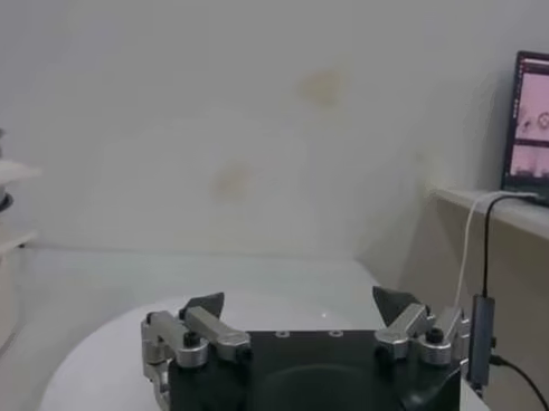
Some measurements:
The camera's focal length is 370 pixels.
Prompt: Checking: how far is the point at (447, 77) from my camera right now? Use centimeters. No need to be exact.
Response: about 68 centimeters

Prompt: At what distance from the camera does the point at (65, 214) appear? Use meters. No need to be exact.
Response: about 0.65 meters

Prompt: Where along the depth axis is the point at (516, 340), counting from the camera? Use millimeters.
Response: about 749 millimeters

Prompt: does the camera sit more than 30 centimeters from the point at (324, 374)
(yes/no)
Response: no

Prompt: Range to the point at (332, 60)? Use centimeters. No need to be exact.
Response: about 65 centimeters

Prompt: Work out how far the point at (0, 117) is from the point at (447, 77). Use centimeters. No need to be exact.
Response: about 79 centimeters

